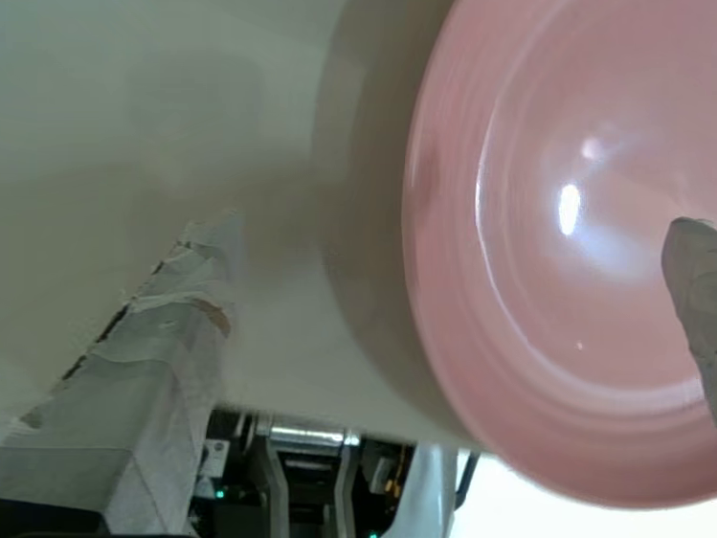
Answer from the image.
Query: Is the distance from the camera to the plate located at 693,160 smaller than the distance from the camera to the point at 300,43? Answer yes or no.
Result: No
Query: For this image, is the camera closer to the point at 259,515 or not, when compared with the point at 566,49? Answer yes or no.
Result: No
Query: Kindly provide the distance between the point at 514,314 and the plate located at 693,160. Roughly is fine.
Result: The straight-line distance between the point at 514,314 and the plate located at 693,160 is 3 inches.
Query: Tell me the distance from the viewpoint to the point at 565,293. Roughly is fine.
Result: The point at 565,293 sits 7 inches from the camera.
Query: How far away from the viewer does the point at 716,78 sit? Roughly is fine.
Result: In this image, the depth of the point at 716,78 is roughly 7 inches.
